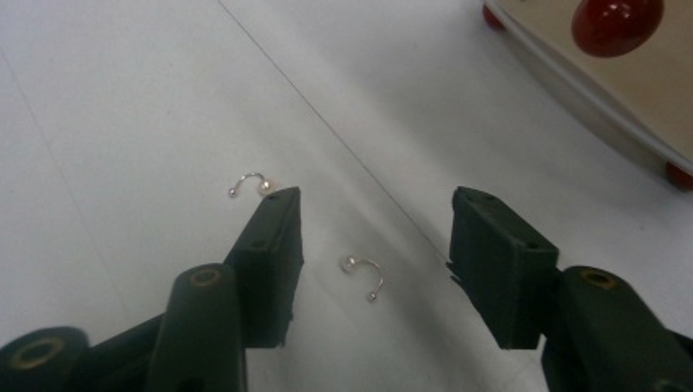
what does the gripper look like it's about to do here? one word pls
Grasping

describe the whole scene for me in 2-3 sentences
A dark two-jaw gripper is open above a white surface with a thin dark line running across it. Two small curved metal pieces with ball ends, like body jewellery, lie on the surface, one between the jaws and one near the left jaw. At the top right is part of a pale wooden item with shiny red round parts.

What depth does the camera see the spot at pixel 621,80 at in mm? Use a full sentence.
The depth at the spot at pixel 621,80 is 115 mm.

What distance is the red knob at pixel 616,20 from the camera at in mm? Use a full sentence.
From the viewpoint of this photo, the red knob at pixel 616,20 is 82 mm away.

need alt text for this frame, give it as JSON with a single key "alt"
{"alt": "Open dark gripper jaws over a white surface with two small curved metal pieces, and part of a wooden item with red round parts at the top right"}

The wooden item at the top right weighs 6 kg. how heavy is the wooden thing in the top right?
6 kg

